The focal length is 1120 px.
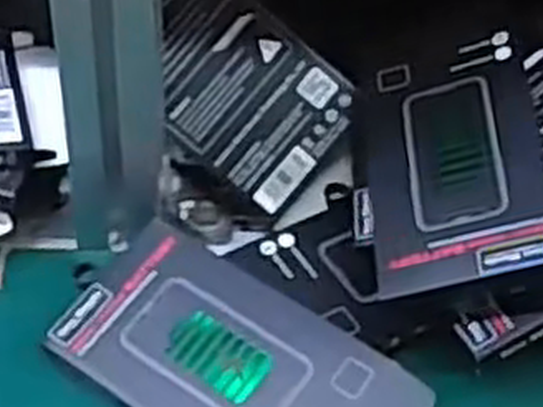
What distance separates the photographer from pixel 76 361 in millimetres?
476

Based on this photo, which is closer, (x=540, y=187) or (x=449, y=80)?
(x=540, y=187)

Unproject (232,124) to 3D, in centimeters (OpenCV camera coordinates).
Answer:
(-1.9, -3.8, 53.8)

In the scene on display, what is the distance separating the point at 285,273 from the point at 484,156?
0.348 ft

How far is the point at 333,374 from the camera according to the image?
0.460 meters

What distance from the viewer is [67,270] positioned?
1.680ft

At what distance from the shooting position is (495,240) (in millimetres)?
450

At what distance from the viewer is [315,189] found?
0.531 meters

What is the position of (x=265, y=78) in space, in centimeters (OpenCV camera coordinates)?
(-0.3, -6.0, 53.7)

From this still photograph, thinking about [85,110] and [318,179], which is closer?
[85,110]

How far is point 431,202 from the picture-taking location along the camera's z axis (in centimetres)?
47.1

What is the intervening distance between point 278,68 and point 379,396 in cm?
17.0

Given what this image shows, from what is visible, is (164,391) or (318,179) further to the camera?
(318,179)

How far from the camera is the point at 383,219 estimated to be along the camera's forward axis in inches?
18.84

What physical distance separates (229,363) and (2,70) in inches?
7.07

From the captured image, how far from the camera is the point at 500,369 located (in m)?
0.469

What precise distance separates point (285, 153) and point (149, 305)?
0.343 feet

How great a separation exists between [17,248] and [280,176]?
128mm

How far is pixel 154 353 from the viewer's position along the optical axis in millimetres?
474

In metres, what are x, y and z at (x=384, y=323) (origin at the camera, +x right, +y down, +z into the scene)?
(0.051, 0.054, 0.502)

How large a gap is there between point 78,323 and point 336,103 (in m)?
0.160
